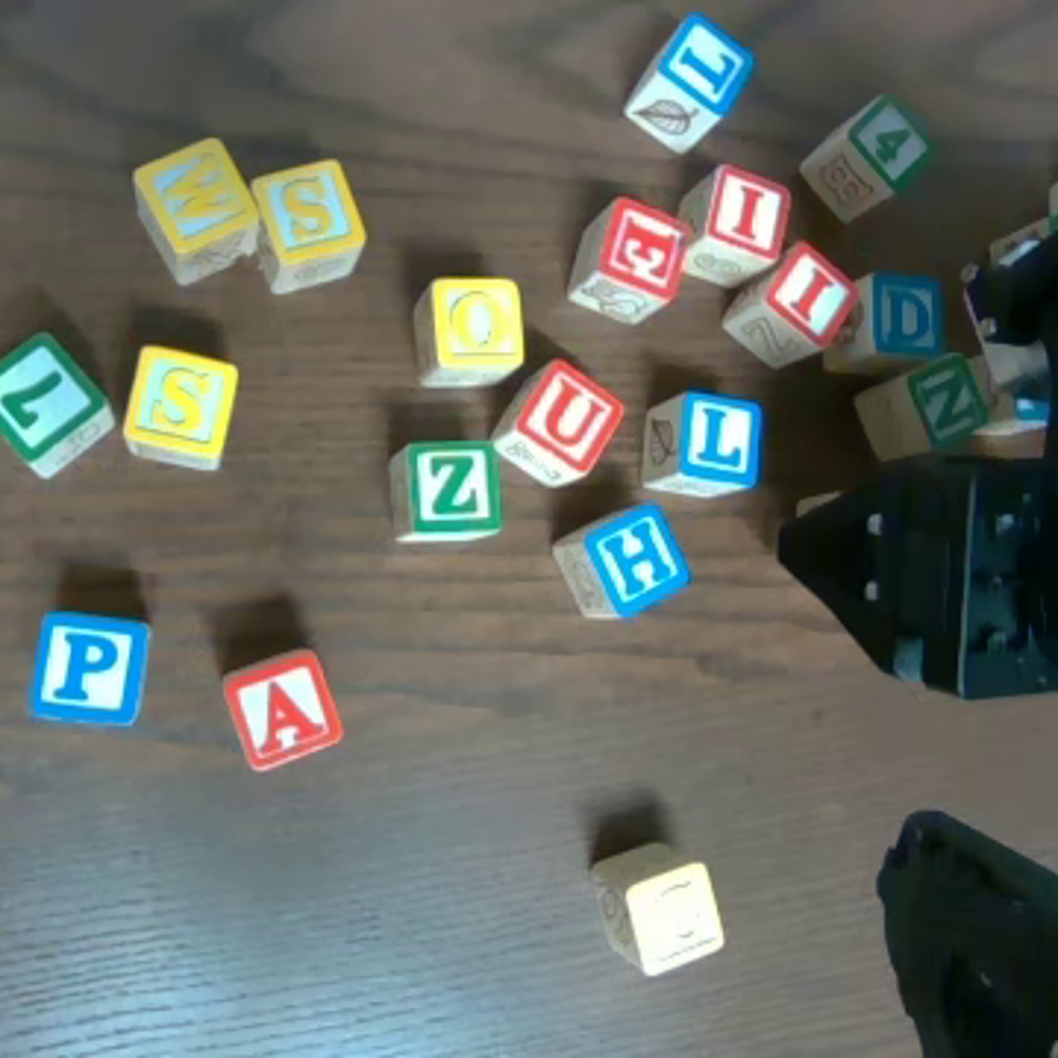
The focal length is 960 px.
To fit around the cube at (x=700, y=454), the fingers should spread 0.040 meters.
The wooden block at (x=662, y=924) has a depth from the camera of 0.310 meters.
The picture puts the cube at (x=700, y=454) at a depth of 0.330 meters.
